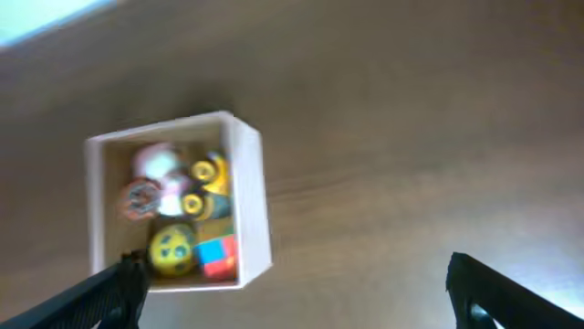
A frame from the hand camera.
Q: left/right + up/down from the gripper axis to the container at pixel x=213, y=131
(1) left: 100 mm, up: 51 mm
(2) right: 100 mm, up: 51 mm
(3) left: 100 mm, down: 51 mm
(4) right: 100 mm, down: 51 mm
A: (3) left: 100 mm, down: 51 mm
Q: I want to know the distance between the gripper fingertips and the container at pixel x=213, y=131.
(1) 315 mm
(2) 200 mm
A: (1) 315 mm
